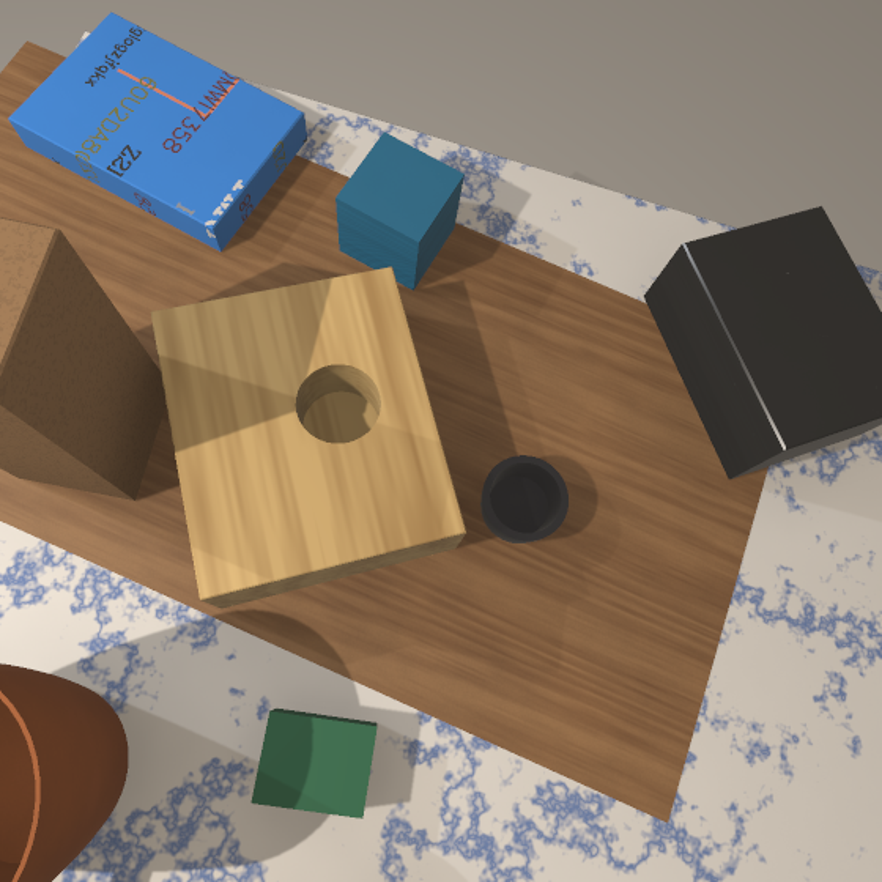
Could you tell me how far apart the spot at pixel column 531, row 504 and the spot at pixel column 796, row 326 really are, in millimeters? about 135 millimeters
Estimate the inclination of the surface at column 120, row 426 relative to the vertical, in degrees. about 0 degrees
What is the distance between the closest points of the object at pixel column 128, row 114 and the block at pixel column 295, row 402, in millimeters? about 46 millimeters
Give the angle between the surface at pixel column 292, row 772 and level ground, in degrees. about 0 degrees
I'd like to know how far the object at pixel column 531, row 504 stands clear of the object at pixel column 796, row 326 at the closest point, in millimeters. about 80 millimeters
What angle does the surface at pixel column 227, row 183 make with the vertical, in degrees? about 90 degrees
